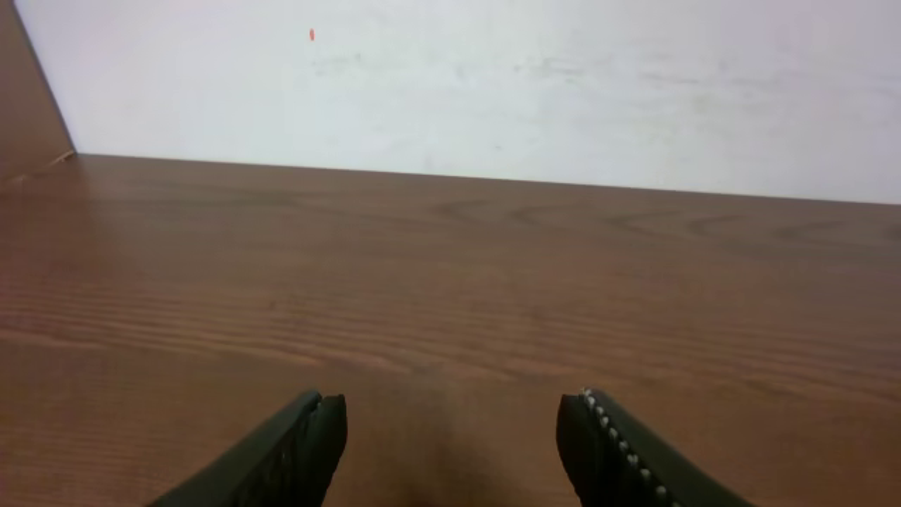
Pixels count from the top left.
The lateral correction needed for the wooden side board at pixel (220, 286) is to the left.
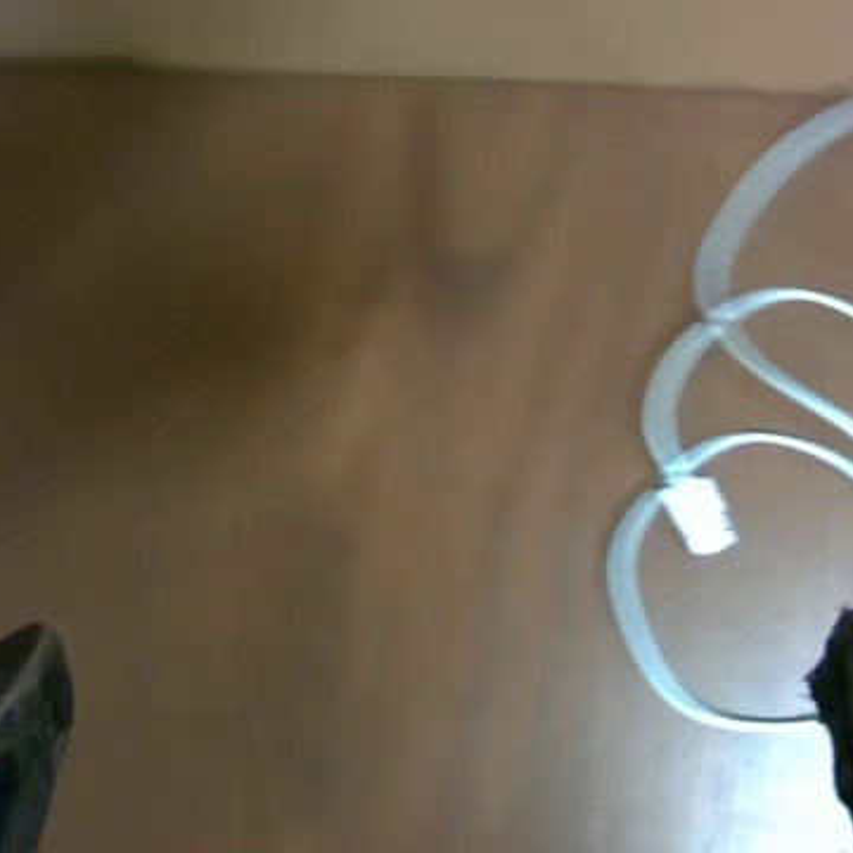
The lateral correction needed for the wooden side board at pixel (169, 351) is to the left.
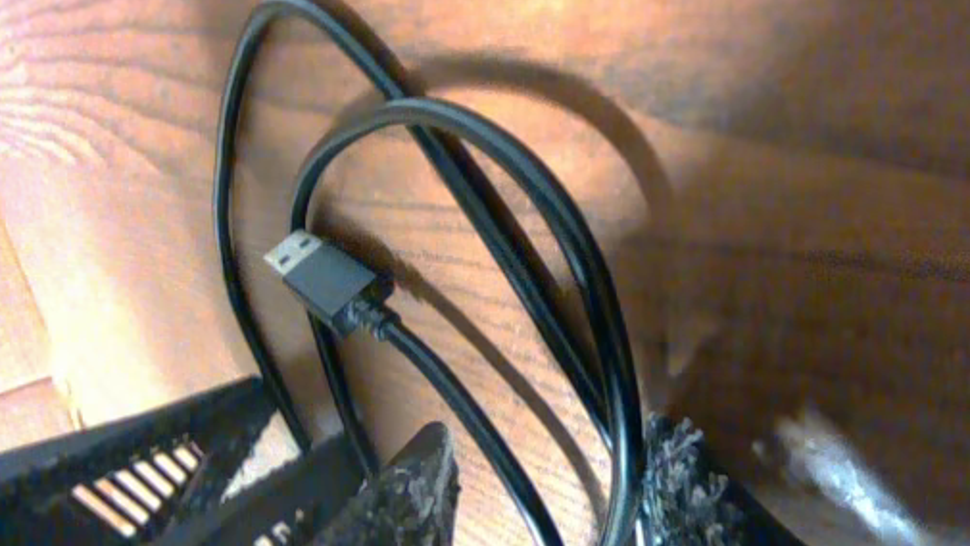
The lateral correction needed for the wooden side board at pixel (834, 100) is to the right.
